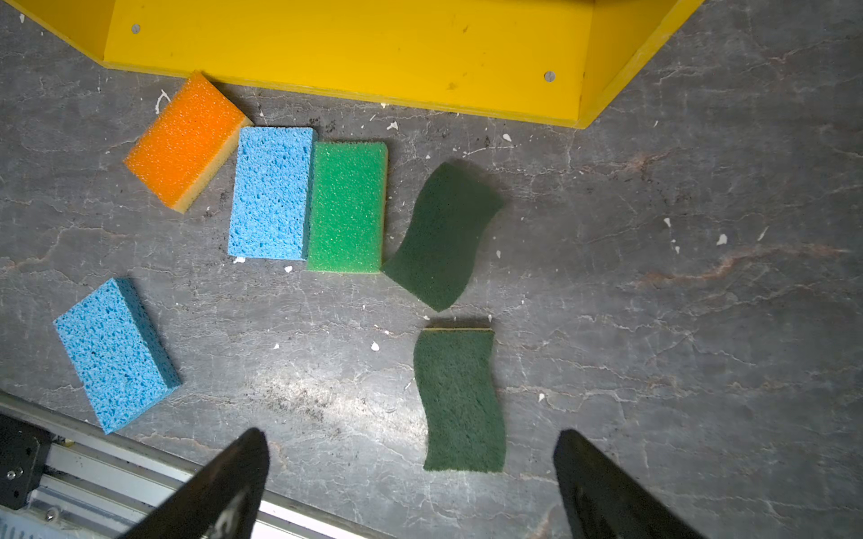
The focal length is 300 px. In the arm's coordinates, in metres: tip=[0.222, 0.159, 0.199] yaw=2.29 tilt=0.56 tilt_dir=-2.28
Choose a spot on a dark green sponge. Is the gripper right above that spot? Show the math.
Dark green sponge: pixel (451, 352)
Where the gripper would land: (428, 349)
Gap right in the image ≈ 0.019 m
Gap up in the image ≈ -0.002 m
Image right, in the arm's axes = (cos(yaw), sin(yaw)) = (cos(2.29), sin(2.29)) = (-0.659, 0.752)
Image up, in the arm's axes = (-sin(yaw), cos(yaw)) = (-0.752, -0.659)
Move = gap right × image right + gap up × image up = 0.019 × (-0.659, 0.752) + (-0.002) × (-0.752, -0.659) = (-0.011, 0.016) m
Target = tip + move = (0.222, 0.159) + (-0.011, 0.016) = (0.211, 0.175) m
Distance to move = √((-0.011)² + 0.016²) = 0.019 m
Lined up (within 0.02 m)? 0.019 < 0.02, so yes
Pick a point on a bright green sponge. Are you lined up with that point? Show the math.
Bright green sponge: pixel (349, 165)
Where the gripper would land: (428, 349)
Gap right in the image ≈ -0.071 m
Gap up in the image ≈ 0.157 m
Image right, in the arm's axes = (cos(yaw), sin(yaw)) = (cos(2.29), sin(2.29)) = (-0.659, 0.752)
Image up, in the arm's axes = (-sin(yaw), cos(yaw)) = (-0.752, -0.659)
Move = gap right × image right + gap up × image up = -0.071 × (-0.659, 0.752) + 0.157 × (-0.752, -0.659) = (-0.071, -0.157) m
Target = tip + move = (0.222, 0.159) + (-0.071, -0.157) = (0.151, 0.002) m
Distance to move = √((-0.071)² + (-0.157)²) = 0.172 m
Lined up (within 0.02 m)? 0.172 ≥ 0.02, so no
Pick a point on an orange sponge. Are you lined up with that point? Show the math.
Orange sponge: pixel (187, 144)
Where the gripper would land: (428, 349)
Gap right in the image ≈ -0.234 m
Gap up in the image ≈ 0.185 m
Image right, in the arm's axes = (cos(yaw), sin(yaw)) = (cos(2.29), sin(2.29)) = (-0.659, 0.752)
Image up, in the arm's axes = (-sin(yaw), cos(yaw)) = (-0.752, -0.659)
Move = gap right × image right + gap up × image up = -0.234 × (-0.659, 0.752) + 0.185 × (-0.752, -0.659) = (0.015, -0.298) m
Target = tip + move = (0.222, 0.159) + (0.015, -0.298) = (0.237, -0.139) m
Distance to move = √(0.015² + (-0.298)²) = 0.298 m
Lined up (within 0.02 m)? 0.298 ≥ 0.02, so no
